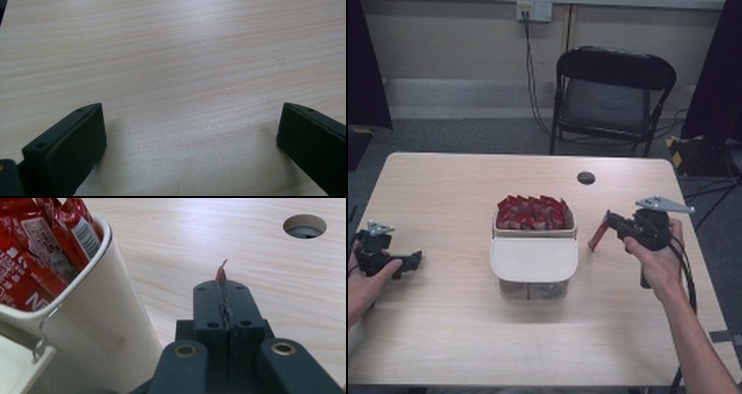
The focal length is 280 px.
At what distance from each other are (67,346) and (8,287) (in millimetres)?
46

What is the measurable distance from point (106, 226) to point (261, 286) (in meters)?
0.181

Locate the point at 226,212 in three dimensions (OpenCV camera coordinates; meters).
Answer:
(0.075, -0.116, 0.388)

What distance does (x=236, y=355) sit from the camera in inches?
3.19

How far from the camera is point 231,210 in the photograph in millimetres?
389

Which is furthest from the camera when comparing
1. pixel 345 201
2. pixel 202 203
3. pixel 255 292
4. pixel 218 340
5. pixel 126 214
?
pixel 126 214

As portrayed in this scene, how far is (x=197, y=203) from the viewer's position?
42.1 cm

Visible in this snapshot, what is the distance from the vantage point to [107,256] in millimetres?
151

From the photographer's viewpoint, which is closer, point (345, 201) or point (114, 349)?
point (114, 349)

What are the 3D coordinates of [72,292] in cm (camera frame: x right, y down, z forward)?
(-4.5, -0.2, 13.3)

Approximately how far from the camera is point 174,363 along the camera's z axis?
6.6 cm

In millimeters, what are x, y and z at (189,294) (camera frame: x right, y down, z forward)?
(19, -2, 301)

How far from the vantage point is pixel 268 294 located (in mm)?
276

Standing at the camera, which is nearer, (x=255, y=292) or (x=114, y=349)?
(x=114, y=349)

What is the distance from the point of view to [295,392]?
0.181 ft

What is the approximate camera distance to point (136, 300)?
0.193 m

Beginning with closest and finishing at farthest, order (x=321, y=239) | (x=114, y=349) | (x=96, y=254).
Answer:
(x=96, y=254) → (x=114, y=349) → (x=321, y=239)

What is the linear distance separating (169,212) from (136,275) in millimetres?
133

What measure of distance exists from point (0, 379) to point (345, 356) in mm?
229

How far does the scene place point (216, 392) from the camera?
85 millimetres

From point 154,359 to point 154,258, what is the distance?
0.161 metres

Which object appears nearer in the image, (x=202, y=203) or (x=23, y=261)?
(x=23, y=261)

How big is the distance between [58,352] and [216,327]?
0.094 metres
